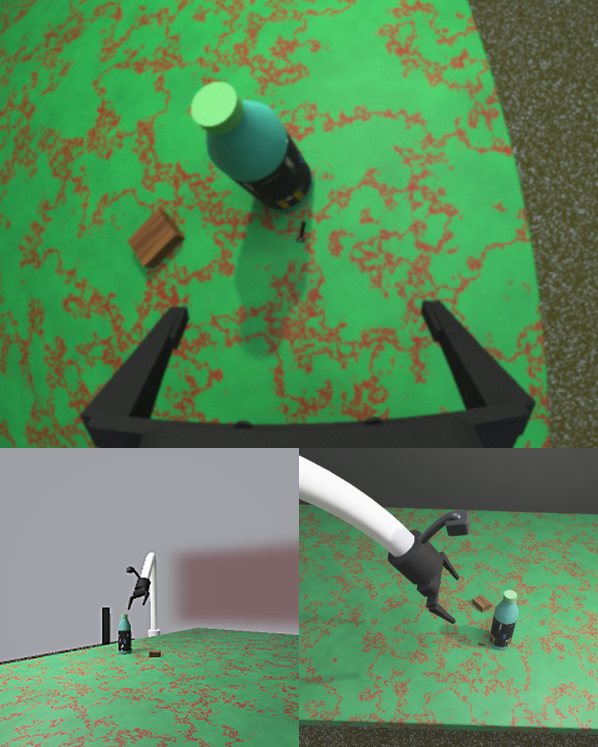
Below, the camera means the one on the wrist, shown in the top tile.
Q: How far into the scene is the spot at pixel (121, 299), counting from the camera in m? No need to be exact. Format: JSON
A: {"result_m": 0.43}
Q: How far away from the viewer does the block at pixel (155, 238) sit in m? No need to be exact. Format: JSON
A: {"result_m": 0.41}
Q: Which is at a greater distance from the camera, the bottle at pixel (252, 148) or the spot at pixel (147, 275)? Format: JSON
A: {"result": "spot at pixel (147, 275)"}
Q: Depth to the spot at pixel (574, 76), please. (Unit: m) No need to be exact. Format: JSON
A: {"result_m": 1.26}
Q: Compute the depth of the spot at pixel (520, 247) in camera coordinates. (Unit: m) No need to be exact. Format: JSON
A: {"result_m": 0.35}
Q: If I'm looking through this camera, how far away is the spot at pixel (95, 155) in m? No need to be exact. Format: JSON
A: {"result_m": 0.47}
Q: How far are the block at pixel (155, 238) and the bottle at pixel (252, 148) from each other in m? No need to be exact. Format: JSON
A: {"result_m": 0.19}
